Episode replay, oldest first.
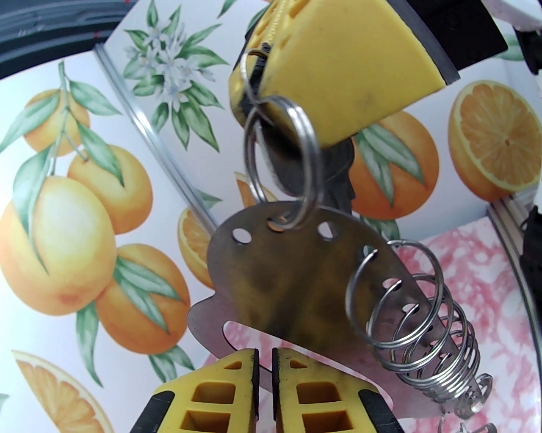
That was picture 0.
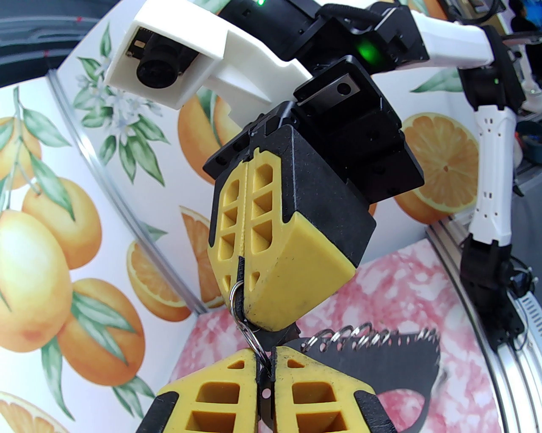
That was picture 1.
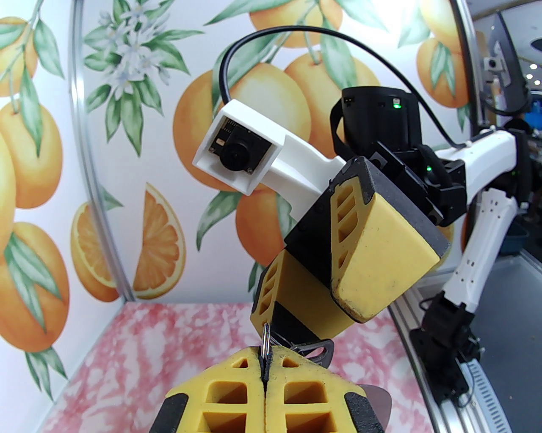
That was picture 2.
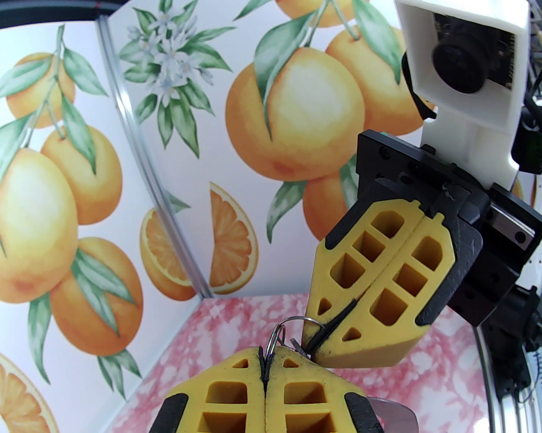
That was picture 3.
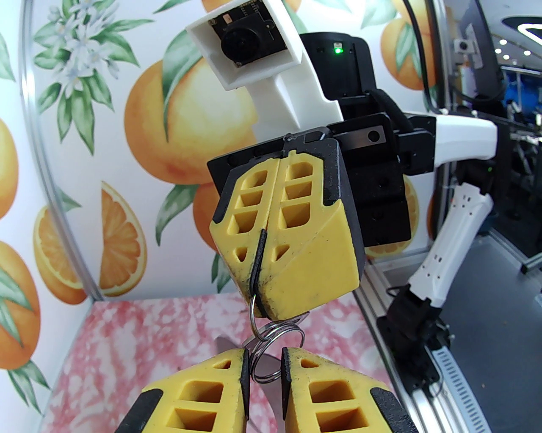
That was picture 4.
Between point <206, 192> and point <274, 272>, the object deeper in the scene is point <206, 192>.
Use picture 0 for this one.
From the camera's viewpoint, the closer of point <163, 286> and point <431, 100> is point <431, 100>.
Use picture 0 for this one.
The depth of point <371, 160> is 23.2 inches.
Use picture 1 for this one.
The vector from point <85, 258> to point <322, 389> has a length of 27.6 inches.
